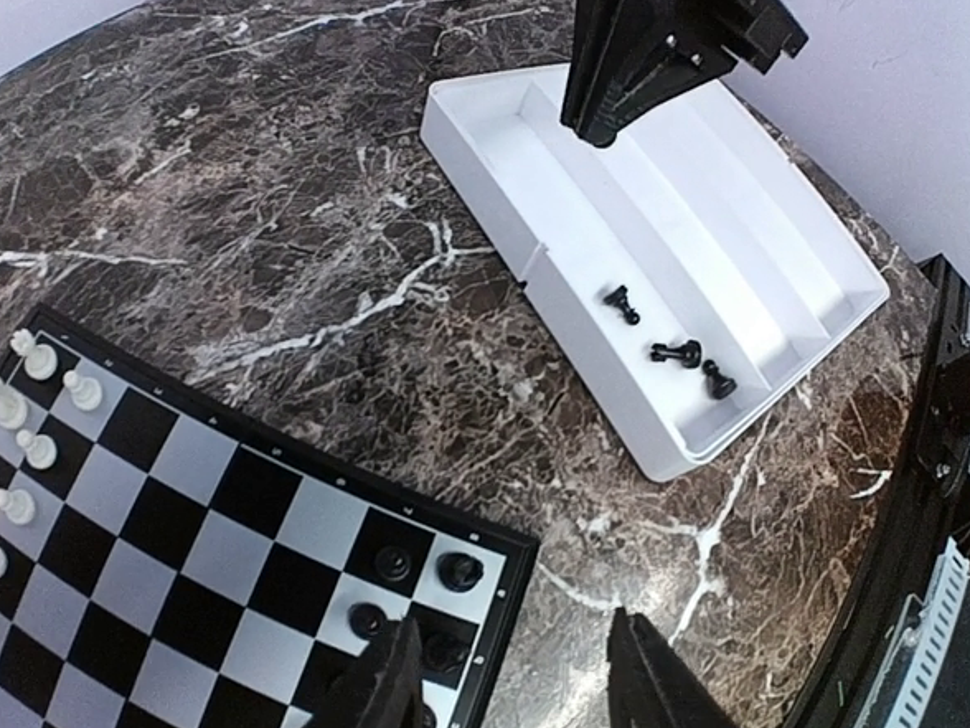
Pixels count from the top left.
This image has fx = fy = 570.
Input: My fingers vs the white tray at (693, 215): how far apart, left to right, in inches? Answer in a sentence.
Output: For the fingers to line up with the white tray at (693, 215), the hand should shift 5.3 in to the right.
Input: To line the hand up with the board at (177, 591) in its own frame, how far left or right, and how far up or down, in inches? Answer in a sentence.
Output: In the gripper's own frame, pointing the fingers straight at the board at (177, 591) calls for a shift of 5.4 in to the left and 3.4 in down.
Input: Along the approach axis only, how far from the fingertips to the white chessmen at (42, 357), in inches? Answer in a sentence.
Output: In the pointing direction, the distance still to close between the jaws and the white chessmen at (42, 357) is 4.9 in.
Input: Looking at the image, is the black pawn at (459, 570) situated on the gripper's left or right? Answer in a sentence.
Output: Aligning the TCP with the black pawn at (459, 570) requires a shift to the left.
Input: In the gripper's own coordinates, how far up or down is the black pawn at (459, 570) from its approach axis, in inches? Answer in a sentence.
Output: In the end effector's frame, the vertical correction needed to align with the black pawn at (459, 570) is 3.7 in down.
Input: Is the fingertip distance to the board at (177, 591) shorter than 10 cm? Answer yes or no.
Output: no
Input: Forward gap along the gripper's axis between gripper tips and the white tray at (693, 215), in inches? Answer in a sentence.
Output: The approach depth from the fingertips to the white tray at (693, 215) is about 13.1 in.
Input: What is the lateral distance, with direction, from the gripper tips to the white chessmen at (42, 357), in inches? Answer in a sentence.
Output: The side-to-side move that centers the gripper on the white chessmen at (42, 357) is 8.8 in to the left.
